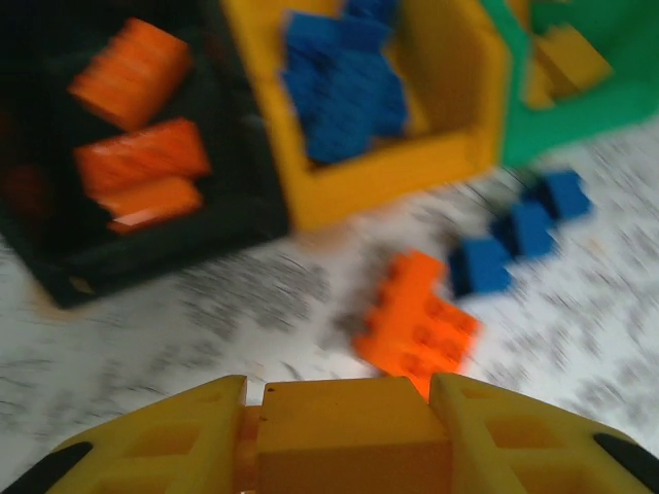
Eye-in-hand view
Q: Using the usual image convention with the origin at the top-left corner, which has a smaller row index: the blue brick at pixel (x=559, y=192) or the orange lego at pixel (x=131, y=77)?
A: the orange lego
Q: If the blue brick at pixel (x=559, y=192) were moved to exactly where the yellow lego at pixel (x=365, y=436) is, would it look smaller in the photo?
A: no
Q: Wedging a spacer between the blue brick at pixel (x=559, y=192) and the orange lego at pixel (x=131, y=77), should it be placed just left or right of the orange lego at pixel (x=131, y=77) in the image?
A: right
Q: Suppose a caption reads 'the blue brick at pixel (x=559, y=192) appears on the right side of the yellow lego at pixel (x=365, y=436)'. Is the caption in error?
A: no
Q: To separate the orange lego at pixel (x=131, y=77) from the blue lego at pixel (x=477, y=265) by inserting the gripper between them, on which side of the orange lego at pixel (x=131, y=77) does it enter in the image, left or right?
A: right
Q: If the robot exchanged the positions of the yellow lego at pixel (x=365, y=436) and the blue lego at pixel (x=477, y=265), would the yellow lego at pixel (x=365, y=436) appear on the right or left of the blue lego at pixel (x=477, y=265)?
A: right
